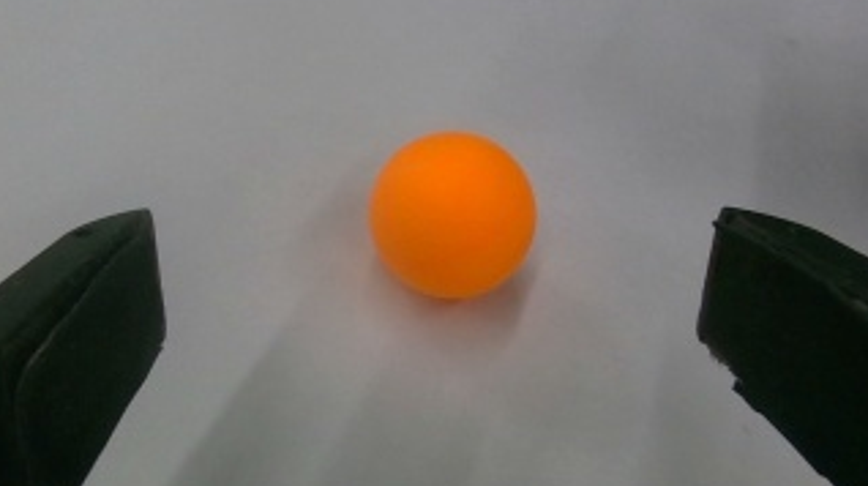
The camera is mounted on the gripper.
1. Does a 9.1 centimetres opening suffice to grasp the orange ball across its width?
yes
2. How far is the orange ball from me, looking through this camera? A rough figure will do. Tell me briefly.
Depth: 13 centimetres.
